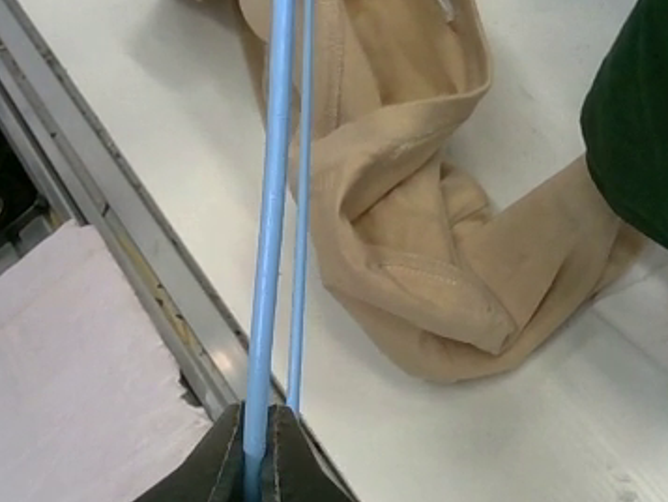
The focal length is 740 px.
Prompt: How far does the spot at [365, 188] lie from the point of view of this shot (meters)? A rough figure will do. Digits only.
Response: 0.35

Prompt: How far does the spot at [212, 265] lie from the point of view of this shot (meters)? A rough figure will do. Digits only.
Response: 0.44

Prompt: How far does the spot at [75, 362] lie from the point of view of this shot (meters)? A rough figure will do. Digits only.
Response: 0.44

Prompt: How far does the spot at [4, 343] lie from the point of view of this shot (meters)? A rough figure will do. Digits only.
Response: 0.46

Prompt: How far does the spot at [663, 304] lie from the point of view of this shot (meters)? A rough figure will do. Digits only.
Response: 0.35

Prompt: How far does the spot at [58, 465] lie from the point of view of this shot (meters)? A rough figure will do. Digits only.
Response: 0.41

